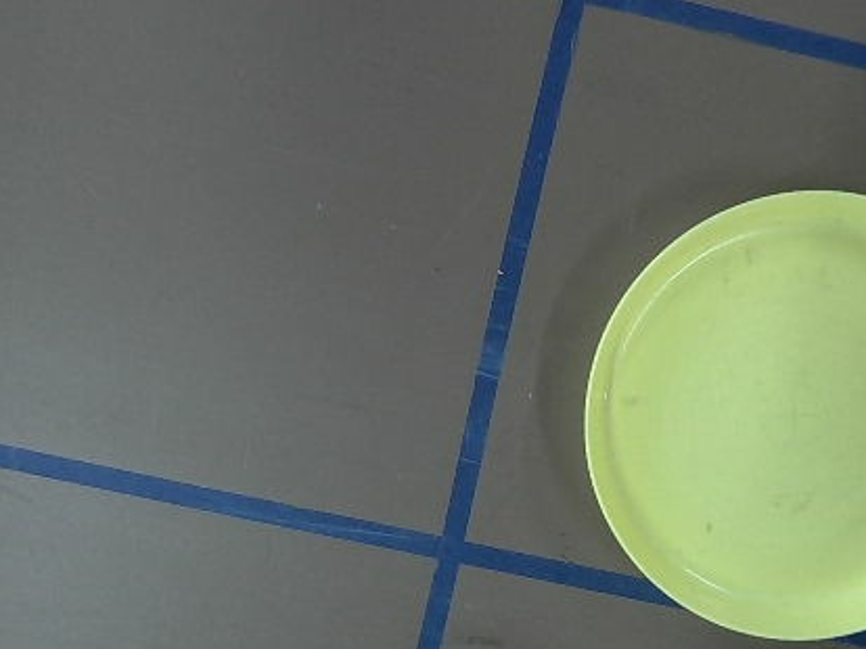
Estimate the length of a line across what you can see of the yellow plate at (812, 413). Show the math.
Real size ≈ 18.6 cm
Edges: (808, 191), (808, 641)
Size in pixels = 641 - 191 = 450 px
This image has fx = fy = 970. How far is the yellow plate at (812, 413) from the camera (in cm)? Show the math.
Distance = focal length × real size / size in pixels = 970 × 18.6 / 450 = 40.1 cm
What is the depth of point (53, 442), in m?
0.406
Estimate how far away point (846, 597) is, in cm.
41.2
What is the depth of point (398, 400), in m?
0.407
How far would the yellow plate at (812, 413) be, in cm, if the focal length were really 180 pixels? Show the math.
Distance = focal length × real size / size in pixels = 180 × 18.6 / 450 = 7.4 cm
